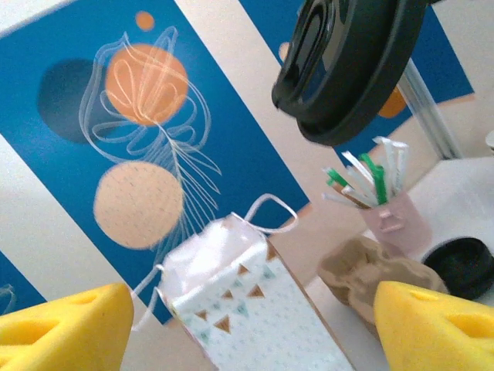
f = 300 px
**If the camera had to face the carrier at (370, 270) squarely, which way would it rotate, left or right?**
right

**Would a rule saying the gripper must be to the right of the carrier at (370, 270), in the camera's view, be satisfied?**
no

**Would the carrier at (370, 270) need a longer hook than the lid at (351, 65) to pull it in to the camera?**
yes

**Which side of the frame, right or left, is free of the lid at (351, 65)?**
left

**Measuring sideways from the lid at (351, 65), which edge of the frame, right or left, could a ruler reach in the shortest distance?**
right

